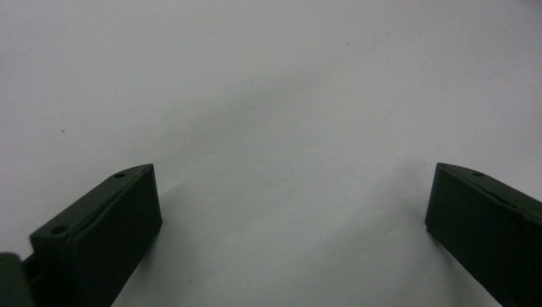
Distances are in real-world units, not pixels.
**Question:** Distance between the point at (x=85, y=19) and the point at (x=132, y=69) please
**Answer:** 1.9 inches.

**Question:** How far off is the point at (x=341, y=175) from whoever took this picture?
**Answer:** 4.4 inches.

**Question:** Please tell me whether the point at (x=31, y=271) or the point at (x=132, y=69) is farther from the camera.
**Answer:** The point at (x=132, y=69).

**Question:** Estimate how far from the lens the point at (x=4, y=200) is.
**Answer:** 4.1 inches.

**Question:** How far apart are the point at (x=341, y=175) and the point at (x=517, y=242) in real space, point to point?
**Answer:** 2.3 inches.

